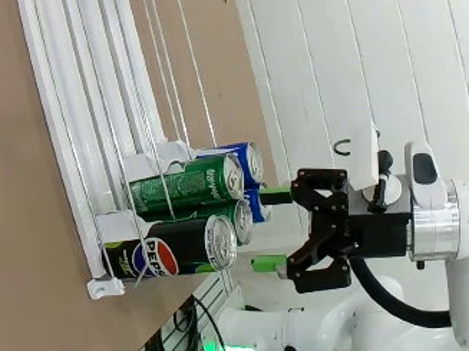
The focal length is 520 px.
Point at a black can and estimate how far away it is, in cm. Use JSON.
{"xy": [195, 245], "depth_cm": 48.7}
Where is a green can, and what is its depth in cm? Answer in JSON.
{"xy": [208, 181], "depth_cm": 54.3}
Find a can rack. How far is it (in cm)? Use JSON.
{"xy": [83, 29], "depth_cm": 56.0}
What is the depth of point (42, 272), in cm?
46.9
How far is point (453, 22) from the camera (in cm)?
172.9
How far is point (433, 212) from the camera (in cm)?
49.2
